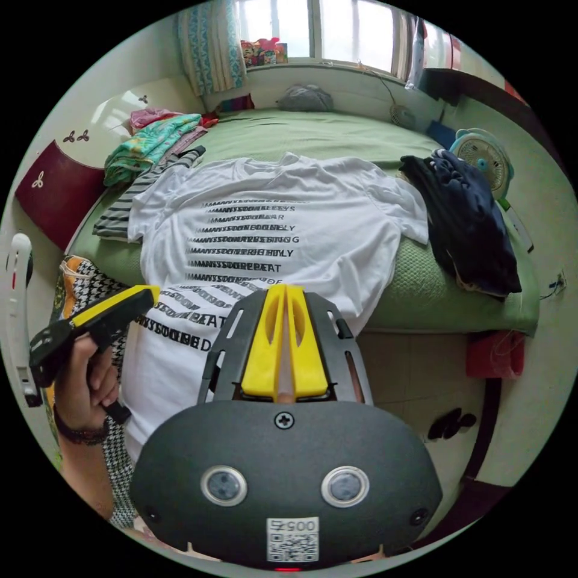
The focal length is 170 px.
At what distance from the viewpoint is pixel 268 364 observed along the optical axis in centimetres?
6.8

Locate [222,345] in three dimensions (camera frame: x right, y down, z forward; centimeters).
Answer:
(-3.3, 2.5, 7.5)

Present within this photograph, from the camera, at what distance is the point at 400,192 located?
0.946 ft

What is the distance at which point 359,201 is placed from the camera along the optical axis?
27.9 centimetres

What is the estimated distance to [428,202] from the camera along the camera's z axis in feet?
0.760

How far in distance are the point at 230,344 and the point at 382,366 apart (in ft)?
2.270

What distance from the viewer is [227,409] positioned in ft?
0.151

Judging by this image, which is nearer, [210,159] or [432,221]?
[432,221]

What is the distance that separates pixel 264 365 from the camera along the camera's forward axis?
6.7 centimetres

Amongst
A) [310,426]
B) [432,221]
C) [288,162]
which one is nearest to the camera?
[310,426]

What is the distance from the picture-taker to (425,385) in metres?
0.500

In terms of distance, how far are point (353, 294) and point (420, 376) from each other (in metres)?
0.647

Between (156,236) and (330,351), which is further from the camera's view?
(156,236)

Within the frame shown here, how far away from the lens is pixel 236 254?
0.256 meters

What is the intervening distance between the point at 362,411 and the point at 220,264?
267 mm

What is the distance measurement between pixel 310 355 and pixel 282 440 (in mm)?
39

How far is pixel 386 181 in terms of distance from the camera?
30.9 centimetres

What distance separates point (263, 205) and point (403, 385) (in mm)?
770

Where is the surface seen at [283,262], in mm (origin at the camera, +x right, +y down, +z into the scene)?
(-9, -44, 244)

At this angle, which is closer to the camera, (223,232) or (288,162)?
(223,232)

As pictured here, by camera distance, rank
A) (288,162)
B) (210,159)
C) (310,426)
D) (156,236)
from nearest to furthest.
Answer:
(310,426), (156,236), (288,162), (210,159)

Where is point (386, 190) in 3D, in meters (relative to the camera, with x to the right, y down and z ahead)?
(0.210, -0.222, 0.293)

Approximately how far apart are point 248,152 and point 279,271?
0.429 metres
